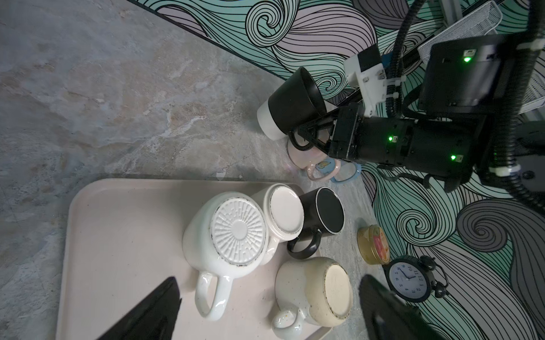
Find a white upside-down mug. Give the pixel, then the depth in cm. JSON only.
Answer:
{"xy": [235, 233], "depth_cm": 21.8}

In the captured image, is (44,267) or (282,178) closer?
(44,267)

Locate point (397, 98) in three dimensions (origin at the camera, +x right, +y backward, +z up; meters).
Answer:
(0.169, -0.251, 0.095)

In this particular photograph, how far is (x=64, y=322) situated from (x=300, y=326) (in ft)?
0.836

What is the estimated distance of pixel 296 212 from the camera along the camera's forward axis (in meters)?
0.300

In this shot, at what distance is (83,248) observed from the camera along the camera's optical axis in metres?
0.200

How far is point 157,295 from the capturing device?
7.9 centimetres

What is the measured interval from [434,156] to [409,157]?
0.021 m

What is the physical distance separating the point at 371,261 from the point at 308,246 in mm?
322

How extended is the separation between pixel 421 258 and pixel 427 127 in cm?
46.7

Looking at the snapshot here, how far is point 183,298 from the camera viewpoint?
0.238 metres

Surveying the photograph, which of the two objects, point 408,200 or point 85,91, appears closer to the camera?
point 85,91

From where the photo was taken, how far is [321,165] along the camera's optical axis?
0.482 m

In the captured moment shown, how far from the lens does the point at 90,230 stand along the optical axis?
20.7 cm

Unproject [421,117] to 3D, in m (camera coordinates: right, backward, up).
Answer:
(0.179, -0.224, 0.063)

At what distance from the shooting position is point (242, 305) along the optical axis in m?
0.279

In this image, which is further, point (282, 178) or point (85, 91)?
point (282, 178)

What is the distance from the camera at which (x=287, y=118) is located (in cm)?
33.9
